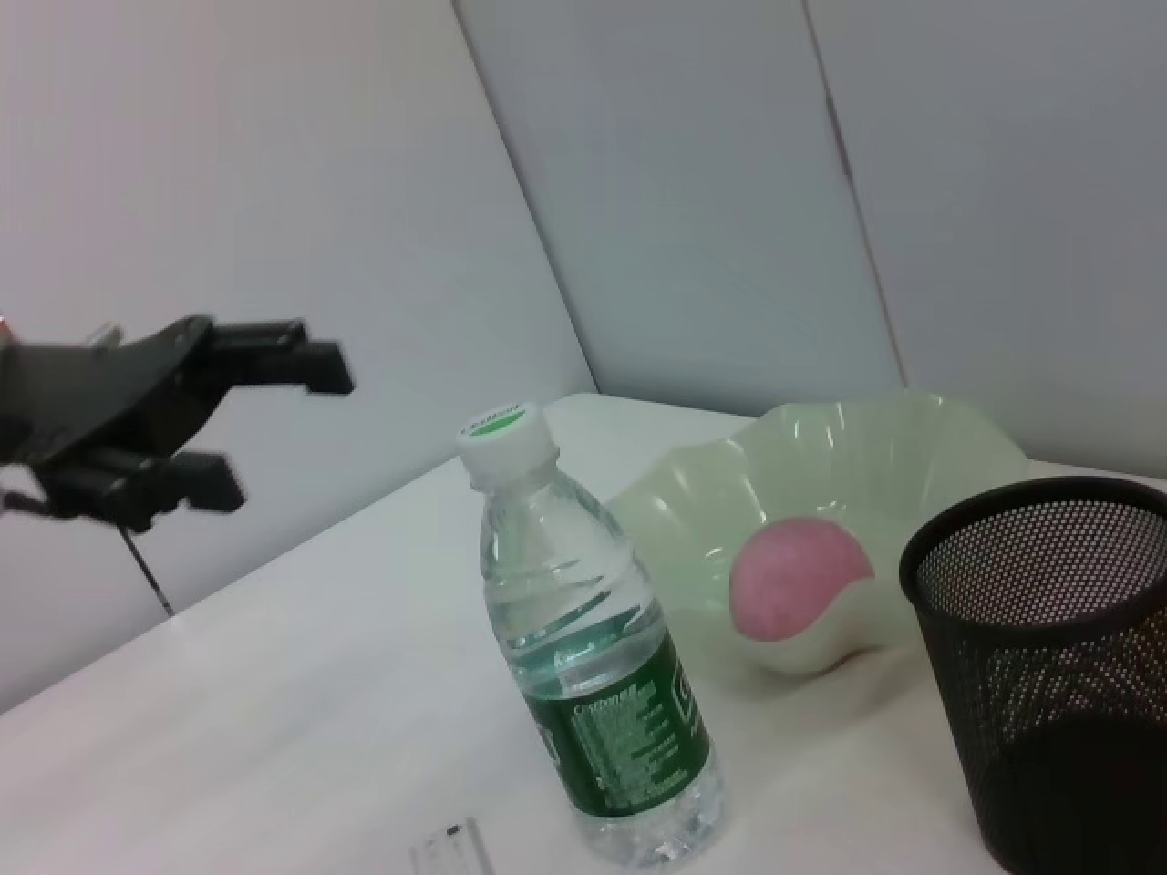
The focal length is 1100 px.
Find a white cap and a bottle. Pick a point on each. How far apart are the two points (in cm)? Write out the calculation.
White cap: pixel (504, 442), depth ≈ 36.1 cm
Bottle: pixel (577, 620), depth ≈ 37.8 cm
Gap in the image plane ≈ 6.6 cm
Depth gap = 37.8 − 36.1 = 1.7 cm
Distance = √(gap in the image plane² + depth gap²) = √(6.6² + 1.7²) = 6.8 cm
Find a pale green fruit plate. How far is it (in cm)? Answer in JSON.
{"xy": [877, 465], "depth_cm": 59.0}
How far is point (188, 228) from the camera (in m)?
0.808
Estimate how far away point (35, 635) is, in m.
0.803
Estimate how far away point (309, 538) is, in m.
0.900
